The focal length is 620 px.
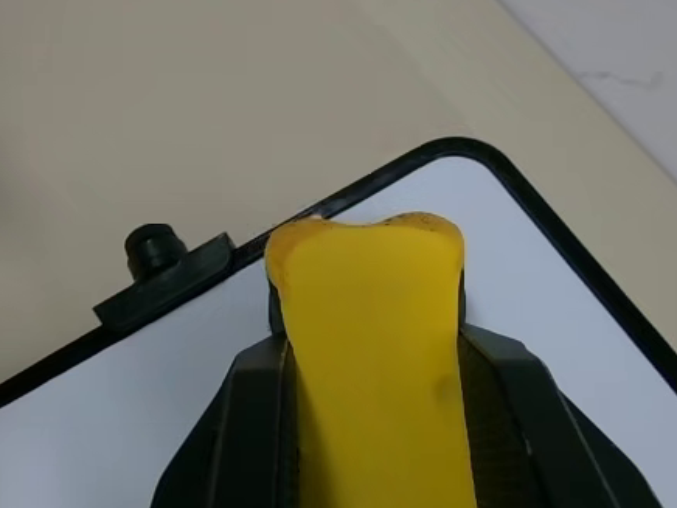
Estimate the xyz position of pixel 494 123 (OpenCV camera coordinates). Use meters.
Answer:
(0.043, -0.036, 0.174)

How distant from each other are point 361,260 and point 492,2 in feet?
0.434

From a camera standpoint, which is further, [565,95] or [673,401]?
[565,95]

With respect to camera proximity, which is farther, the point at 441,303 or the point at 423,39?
the point at 423,39

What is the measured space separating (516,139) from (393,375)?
10.0 cm

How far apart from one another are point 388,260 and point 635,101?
11.5 centimetres

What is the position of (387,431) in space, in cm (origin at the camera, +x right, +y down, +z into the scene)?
(0.7, 2.7, 9.1)

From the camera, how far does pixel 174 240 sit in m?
0.133

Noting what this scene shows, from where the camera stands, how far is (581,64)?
0.184 m

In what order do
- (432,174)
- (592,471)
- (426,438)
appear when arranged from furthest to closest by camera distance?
(432,174) → (426,438) → (592,471)

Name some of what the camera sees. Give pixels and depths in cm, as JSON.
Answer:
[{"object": "yellow eraser", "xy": [374, 392], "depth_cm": 9.3}, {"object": "side knob", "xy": [149, 250], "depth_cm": 13.1}]

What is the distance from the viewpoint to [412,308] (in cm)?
9.9

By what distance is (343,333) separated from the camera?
3.77 inches

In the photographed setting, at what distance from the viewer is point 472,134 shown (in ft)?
0.563

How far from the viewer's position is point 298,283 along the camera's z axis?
0.326ft

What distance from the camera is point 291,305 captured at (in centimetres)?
9.8

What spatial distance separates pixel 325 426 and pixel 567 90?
0.440 ft

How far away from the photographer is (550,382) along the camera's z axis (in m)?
0.079
